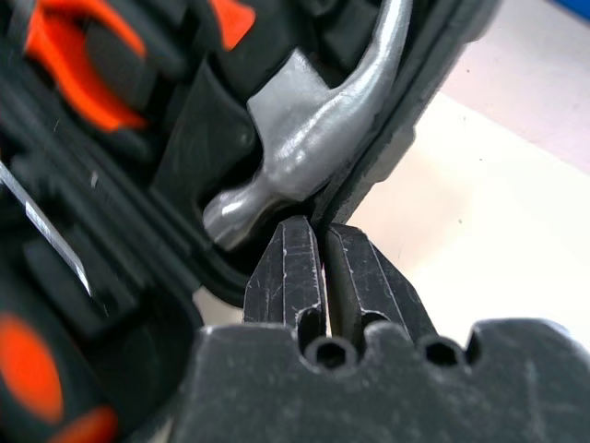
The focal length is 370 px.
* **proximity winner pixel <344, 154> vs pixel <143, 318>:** Pixel <344, 154>.
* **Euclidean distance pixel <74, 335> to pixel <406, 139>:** 10.4 cm.
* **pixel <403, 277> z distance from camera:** 6.5 cm.
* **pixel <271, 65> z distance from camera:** 8.0 cm.
